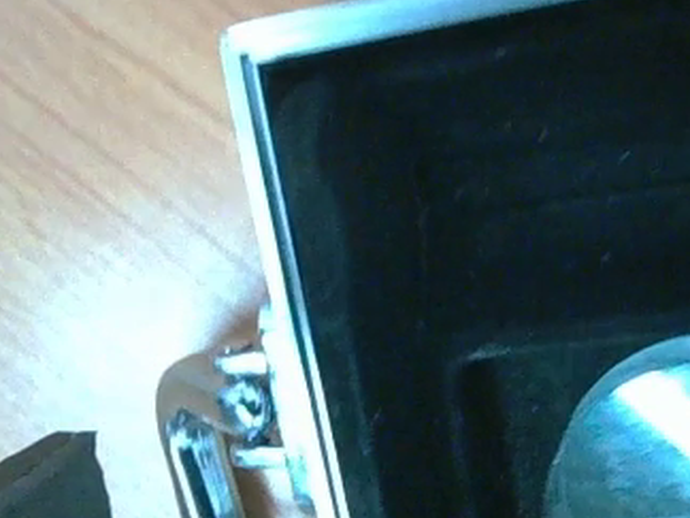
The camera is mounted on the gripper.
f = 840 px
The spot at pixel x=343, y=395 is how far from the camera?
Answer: That's 0.12 m.
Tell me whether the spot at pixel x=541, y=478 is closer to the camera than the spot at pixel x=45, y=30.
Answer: yep
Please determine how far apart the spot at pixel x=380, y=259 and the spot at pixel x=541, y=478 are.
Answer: Approximately 0.05 m.
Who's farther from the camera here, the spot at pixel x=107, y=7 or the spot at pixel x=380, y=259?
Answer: The more distant is the spot at pixel x=107, y=7.
